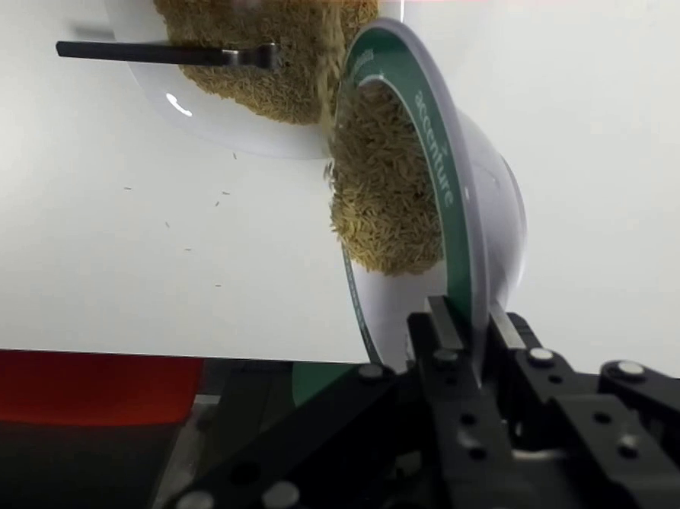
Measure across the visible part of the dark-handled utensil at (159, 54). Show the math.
Real span: about 15.6 cm
Edge pixels: (58, 54), (278, 56)
Span in the image = sqrt((278 - 58)^2 + (56 - 54)^2) = 220 px
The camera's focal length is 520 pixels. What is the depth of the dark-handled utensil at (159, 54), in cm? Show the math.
Depth = focal length * real span / span in the image = 520 * 15.6 / 220 = 36.9 cm
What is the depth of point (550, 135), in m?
0.435
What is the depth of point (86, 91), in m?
0.455
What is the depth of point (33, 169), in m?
0.531
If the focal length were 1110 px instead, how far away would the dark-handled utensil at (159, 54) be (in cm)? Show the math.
Depth = focal length * real span / span in the image = 1110 * 15.6 / 220 = 78.7 cm
